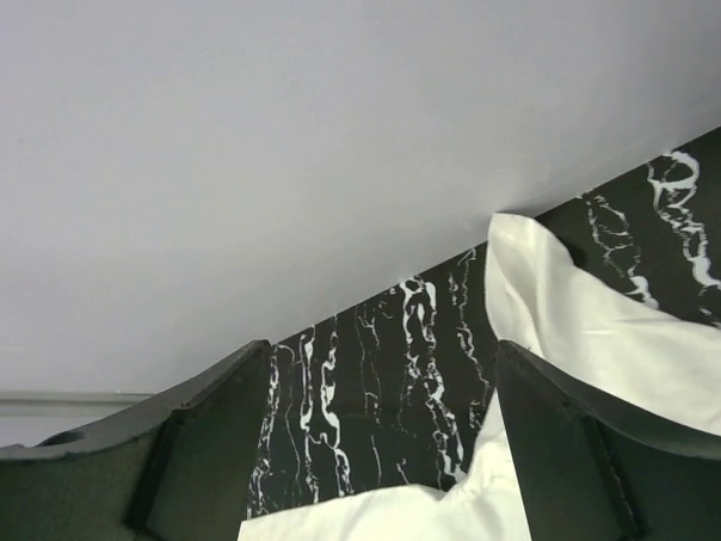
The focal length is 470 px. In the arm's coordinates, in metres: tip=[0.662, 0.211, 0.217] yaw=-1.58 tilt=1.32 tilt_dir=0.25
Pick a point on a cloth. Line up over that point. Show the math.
Cloth: at (688, 373)
Spot straight below the gripper: (618, 398)
Error right in the picture ≈ 0.040 m
Error up in the picture ≈ 0.010 m
Picture right, in the arm's axes = (cos(yaw), sin(yaw)) = (cos(-1.58), sin(-1.58)) = (-0.009, -1.000)
Picture up, in the arm's axes = (-sin(yaw), cos(yaw)) = (1.000, -0.009)
Move = error right × picture right + error up × picture up = 0.040 × (-0.009, -1.000) + 0.010 × (1.000, -0.009) = (0.010, -0.040) m
Goal = tip + move = (0.662, 0.211) + (0.010, -0.040) = (0.672, 0.171) m
Distance to move = √(0.010² + (-0.040)²) = 0.041 m
Lined up before the move (within 0.02 m)? 0.041 ≥ 0.02, so no
